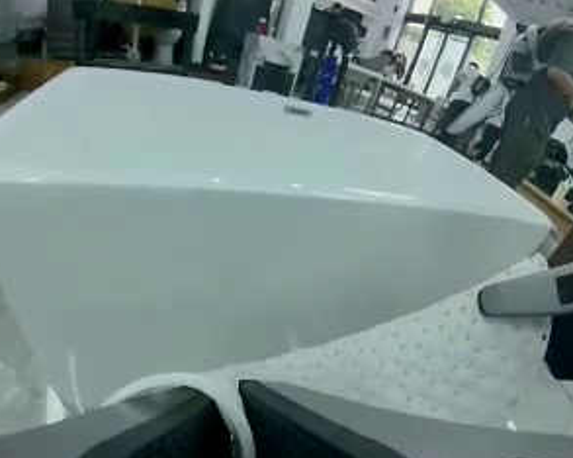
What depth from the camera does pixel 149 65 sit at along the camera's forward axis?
2425mm

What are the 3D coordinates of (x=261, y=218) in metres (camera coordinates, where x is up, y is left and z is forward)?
(0.013, 0.030, 0.356)

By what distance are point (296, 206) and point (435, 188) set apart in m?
1.083

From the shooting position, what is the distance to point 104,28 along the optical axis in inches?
88.30

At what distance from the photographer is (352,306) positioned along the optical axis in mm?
551

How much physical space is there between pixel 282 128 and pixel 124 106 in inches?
20.87

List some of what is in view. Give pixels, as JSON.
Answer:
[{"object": "mat", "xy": [448, 359]}]

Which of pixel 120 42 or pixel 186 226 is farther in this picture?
pixel 120 42

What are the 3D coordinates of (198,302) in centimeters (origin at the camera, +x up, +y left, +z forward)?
(-10.6, 12.4, 40.1)

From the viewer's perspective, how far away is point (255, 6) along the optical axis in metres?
2.767

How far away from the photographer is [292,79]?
2784 millimetres

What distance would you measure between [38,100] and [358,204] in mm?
601

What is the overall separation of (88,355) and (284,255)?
37.4 centimetres

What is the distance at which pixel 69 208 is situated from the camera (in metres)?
0.255

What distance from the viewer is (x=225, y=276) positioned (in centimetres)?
38.9

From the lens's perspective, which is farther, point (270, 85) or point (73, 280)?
point (270, 85)

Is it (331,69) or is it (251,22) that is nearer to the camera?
(331,69)

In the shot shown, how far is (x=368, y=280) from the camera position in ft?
1.706
